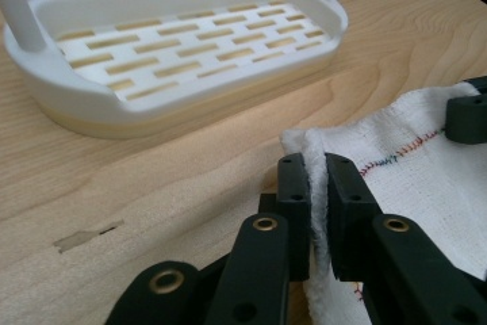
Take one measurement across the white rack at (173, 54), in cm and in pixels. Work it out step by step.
Real size ~ 13.8 cm
Edges: (22, 69), (319, 69)
Size in pixels = 319 - 22 = 297 px
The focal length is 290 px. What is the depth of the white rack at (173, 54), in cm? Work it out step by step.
Distance = focal length * real size / size in pixels = 290 * 13.8 / 297 = 13.5 cm
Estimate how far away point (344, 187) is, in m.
0.082
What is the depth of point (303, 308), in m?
0.087
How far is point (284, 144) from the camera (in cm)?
12.2
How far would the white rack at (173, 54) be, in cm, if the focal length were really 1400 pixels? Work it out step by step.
Distance = focal length * real size / size in pixels = 1400 * 13.8 / 297 = 65.1 cm
